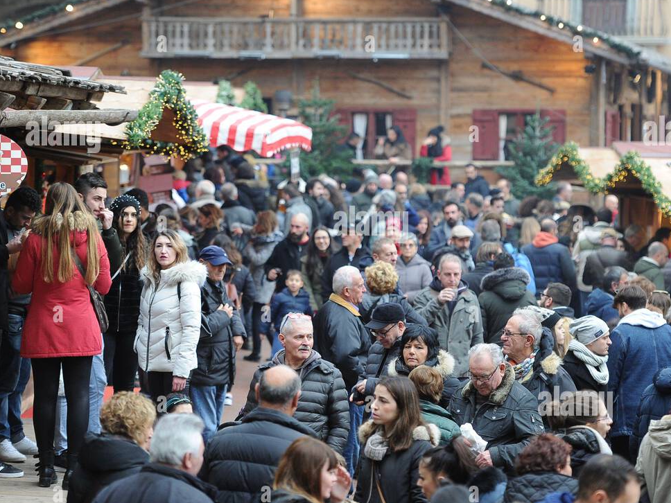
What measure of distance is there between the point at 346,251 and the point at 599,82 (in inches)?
673

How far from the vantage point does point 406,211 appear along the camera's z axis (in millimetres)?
16060

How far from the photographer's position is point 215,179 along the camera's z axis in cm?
1705

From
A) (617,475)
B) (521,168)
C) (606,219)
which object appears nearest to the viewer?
(617,475)

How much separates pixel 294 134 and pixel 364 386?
788 cm

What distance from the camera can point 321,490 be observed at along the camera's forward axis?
194 inches

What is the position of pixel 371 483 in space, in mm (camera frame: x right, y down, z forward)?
(179, 1161, 6035)

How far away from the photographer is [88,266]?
7.50 metres

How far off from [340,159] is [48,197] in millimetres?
17713

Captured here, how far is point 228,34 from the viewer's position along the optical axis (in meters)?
27.1

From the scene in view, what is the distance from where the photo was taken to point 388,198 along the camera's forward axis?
16.3 meters

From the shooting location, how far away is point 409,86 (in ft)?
91.2

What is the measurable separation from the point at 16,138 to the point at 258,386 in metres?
4.58

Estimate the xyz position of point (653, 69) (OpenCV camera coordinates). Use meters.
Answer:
(7.59, -4.35, 28.64)

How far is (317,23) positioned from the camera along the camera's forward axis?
27.2 metres

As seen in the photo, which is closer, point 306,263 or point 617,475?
point 617,475

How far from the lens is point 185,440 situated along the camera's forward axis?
4.82m

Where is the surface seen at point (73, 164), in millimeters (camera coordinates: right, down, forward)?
(-2595, -861, 12030)

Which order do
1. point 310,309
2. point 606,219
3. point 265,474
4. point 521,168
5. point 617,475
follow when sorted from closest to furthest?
point 617,475
point 265,474
point 310,309
point 606,219
point 521,168

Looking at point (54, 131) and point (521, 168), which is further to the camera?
point (521, 168)

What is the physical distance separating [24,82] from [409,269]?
15.4 feet

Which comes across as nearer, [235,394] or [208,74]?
[235,394]

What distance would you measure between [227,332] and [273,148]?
6.14 meters
